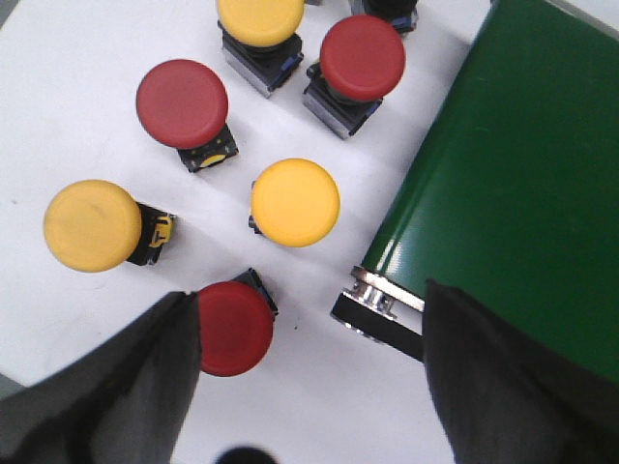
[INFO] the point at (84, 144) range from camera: 27.3cm
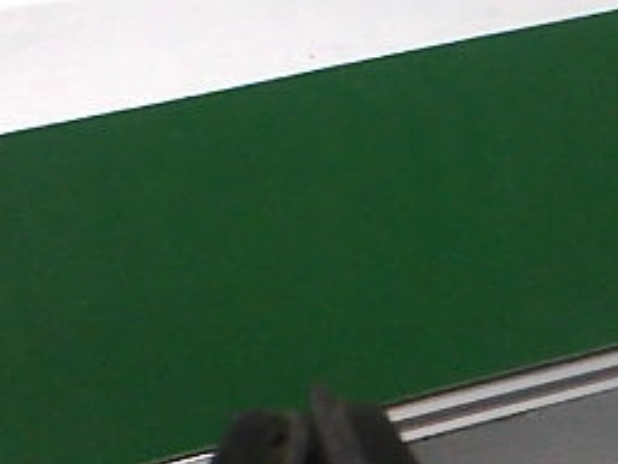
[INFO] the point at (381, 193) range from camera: 40.9cm
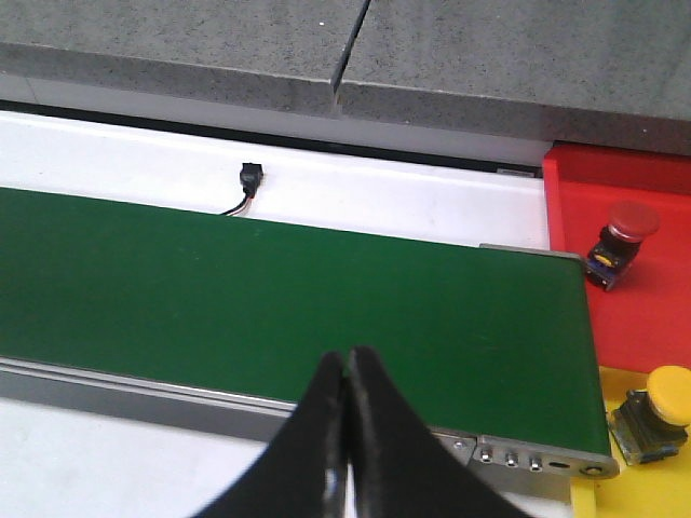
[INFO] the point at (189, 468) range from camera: 36.3cm
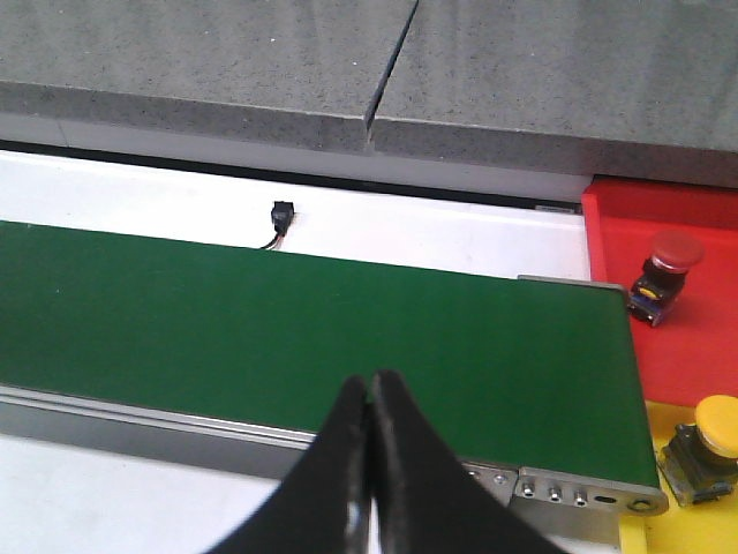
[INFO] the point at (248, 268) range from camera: 42.5cm
